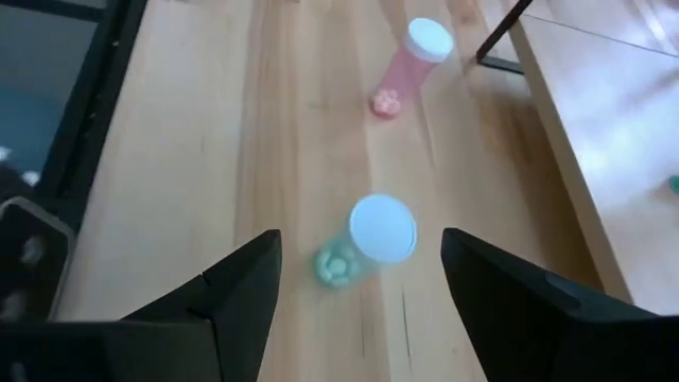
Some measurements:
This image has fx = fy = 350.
(1) Moving straight at a fixed speed, which of the greenish medicine bottle at (x=370, y=239) or the pink bottle at (x=412, y=62) would take the camera fewer seconds to touch?
Solution: the greenish medicine bottle
(2) If I tell someone to run a cable straight from the camera to one object, which needs more cable, the pink bottle at (x=412, y=62) or the greenish medicine bottle at (x=370, y=239)?
Solution: the pink bottle
(3) In a y-up frame laid over the photo, is the y component of the offset vector from the greenish medicine bottle at (x=370, y=239) toward the pink bottle at (x=412, y=62) positive or negative?
Solution: positive
